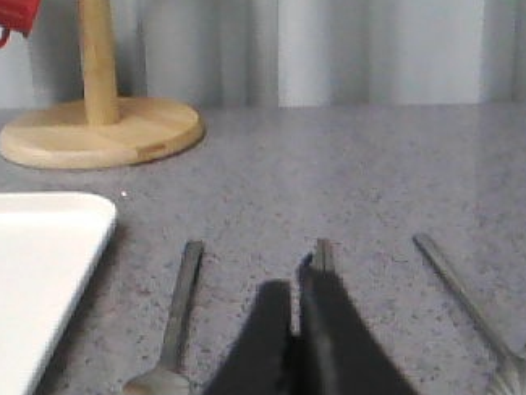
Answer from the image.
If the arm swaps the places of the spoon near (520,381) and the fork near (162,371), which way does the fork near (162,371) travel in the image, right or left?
Right.
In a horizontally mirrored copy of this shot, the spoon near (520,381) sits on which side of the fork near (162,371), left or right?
Left.
